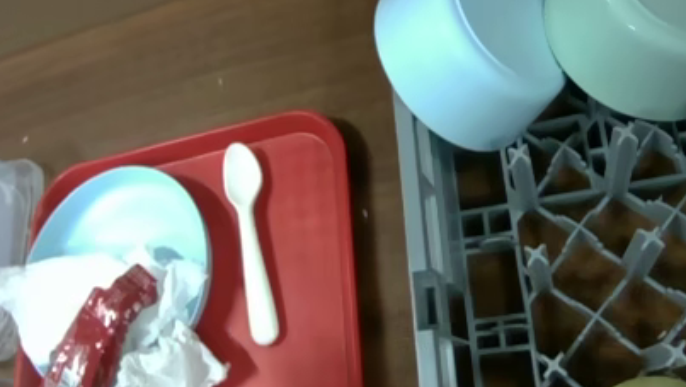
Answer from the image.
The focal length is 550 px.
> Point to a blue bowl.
[465, 41]
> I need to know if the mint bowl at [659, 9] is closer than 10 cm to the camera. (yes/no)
No
